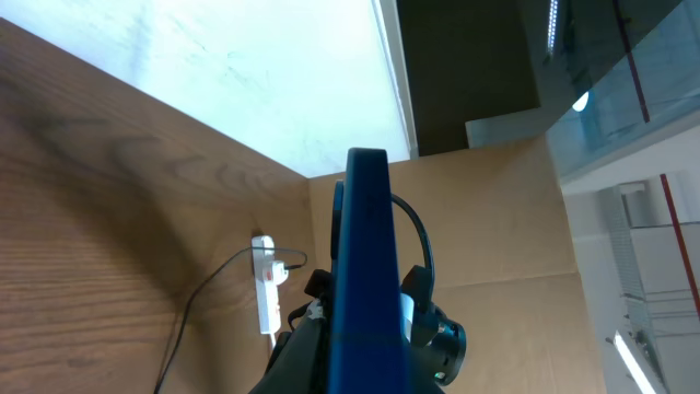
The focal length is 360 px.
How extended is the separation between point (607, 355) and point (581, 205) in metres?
1.335

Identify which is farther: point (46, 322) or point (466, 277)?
point (466, 277)

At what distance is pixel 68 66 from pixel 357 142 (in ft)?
1.995

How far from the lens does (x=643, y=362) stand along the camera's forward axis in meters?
2.753

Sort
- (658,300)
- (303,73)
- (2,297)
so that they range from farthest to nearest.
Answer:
(658,300) → (303,73) → (2,297)

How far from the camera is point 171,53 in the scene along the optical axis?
0.442 m

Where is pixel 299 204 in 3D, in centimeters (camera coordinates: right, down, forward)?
(-16.6, 2.1, 110.6)

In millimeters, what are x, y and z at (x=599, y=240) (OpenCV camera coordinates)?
(2274, 395, 3240)

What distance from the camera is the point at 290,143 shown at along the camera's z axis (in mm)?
858

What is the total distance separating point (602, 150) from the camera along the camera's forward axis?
1.936m

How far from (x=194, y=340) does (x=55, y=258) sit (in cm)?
25.2

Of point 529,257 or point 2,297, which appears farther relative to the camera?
point 529,257

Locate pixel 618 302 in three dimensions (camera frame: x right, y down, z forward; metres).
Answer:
(2.366, 0.937, 3.130)

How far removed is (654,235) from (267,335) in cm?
332.0

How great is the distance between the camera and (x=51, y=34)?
0.383 m

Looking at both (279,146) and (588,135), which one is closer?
(279,146)

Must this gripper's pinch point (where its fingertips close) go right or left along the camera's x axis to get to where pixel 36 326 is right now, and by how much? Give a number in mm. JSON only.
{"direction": "left", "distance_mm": 301}

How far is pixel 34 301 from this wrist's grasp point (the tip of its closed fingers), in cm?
39.4

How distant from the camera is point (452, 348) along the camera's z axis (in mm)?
291

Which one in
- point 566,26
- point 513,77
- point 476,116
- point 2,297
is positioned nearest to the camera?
point 2,297

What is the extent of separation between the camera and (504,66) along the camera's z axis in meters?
0.698

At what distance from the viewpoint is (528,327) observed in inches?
39.33

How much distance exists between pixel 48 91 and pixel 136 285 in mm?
245

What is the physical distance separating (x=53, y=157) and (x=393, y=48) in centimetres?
44.7

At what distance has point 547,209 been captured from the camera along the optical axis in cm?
101.4

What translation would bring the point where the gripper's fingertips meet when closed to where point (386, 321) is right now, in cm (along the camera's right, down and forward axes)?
(0.7, -1.0, -2.8)

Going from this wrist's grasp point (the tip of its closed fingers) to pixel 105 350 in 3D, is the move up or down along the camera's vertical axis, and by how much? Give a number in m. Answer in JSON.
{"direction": "down", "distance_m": 0.140}
